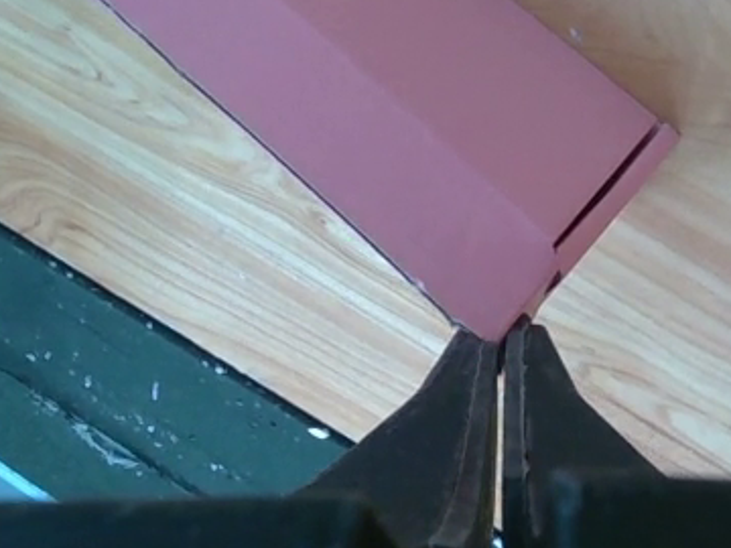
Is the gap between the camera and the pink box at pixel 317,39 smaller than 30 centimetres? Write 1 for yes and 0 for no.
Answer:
1
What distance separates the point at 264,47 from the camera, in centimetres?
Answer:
15.3 centimetres
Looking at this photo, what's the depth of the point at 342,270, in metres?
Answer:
0.276 metres
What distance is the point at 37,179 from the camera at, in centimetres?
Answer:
33.0 centimetres
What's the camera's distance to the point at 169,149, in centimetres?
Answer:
29.1 centimetres
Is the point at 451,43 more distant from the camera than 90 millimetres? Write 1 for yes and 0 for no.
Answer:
1
